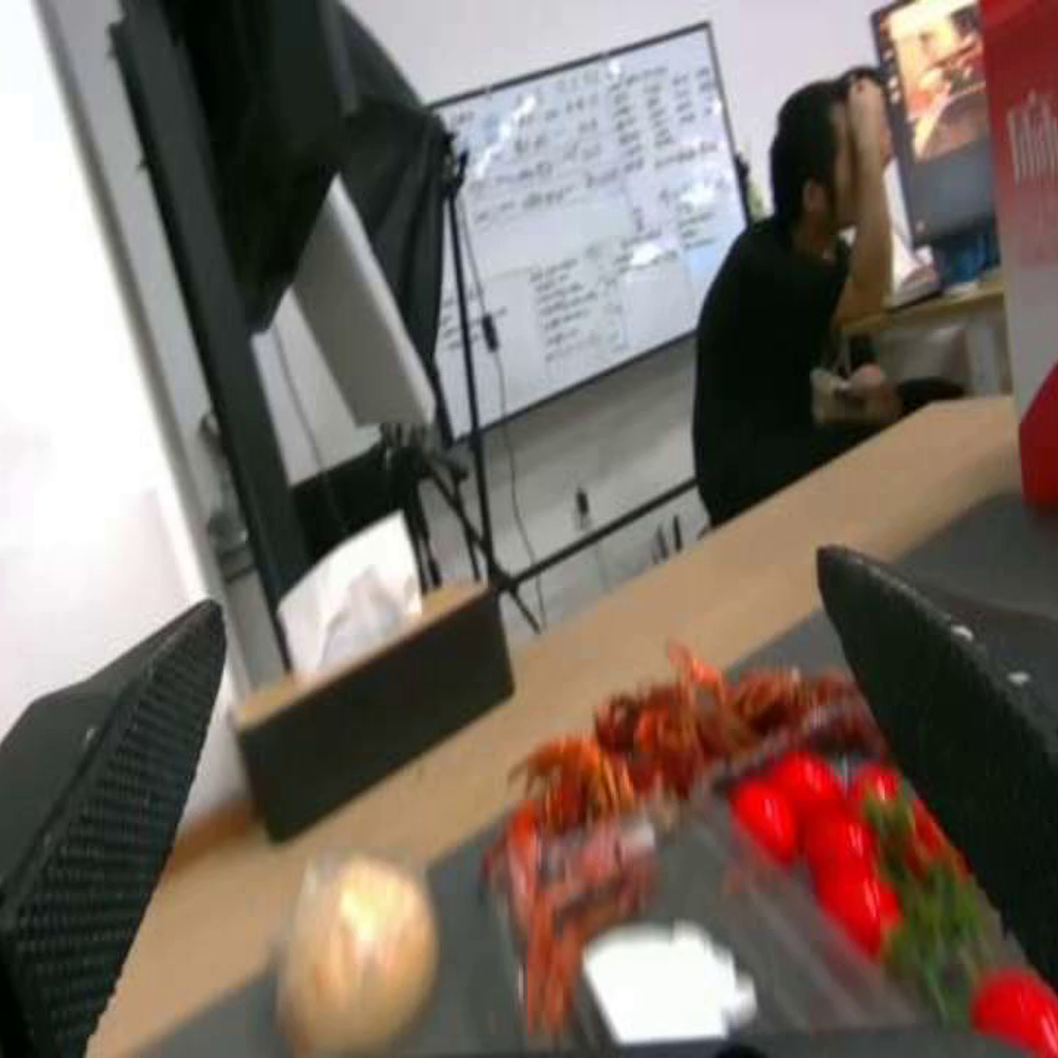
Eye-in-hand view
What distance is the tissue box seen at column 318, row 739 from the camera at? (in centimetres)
55 centimetres
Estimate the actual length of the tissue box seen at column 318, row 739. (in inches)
9 inches
